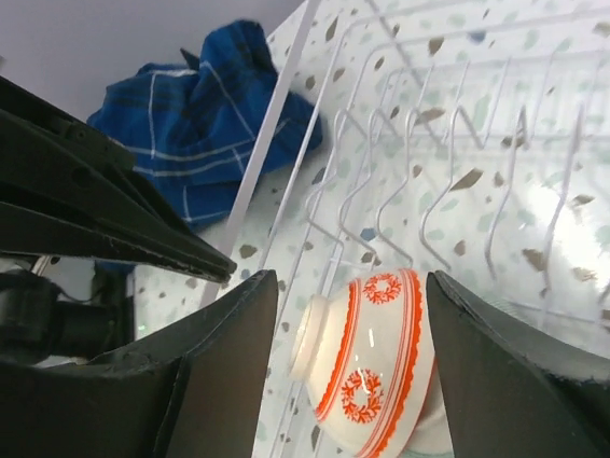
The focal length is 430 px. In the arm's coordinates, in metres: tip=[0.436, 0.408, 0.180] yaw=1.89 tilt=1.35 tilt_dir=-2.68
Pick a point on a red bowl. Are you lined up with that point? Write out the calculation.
Red bowl: at (372, 379)
Going straight down, the gripper lands at: (488, 346)
Offset right in the picture ~ -0.029 m
Offset up in the picture ~ -0.026 m
Picture right, in the arm's axes = (cos(yaw), sin(yaw)) = (cos(1.89), sin(1.89)) = (-0.314, 0.949)
Picture up, in the arm's axes = (-sin(yaw), cos(yaw)) = (-0.949, -0.314)
Move = offset right * picture right + offset up * picture up = -0.029 * (-0.314, 0.949) + (-0.026) * (-0.949, -0.314) = (0.034, -0.019) m
New position = tip + move = (0.436, 0.408) + (0.034, -0.019) = (0.470, 0.389) m
Distance to move = sqrt(0.034**2 + (-0.019)**2) = 0.039 m
Lined up (within 0.02 m)? 0.039 >= 0.02, so no
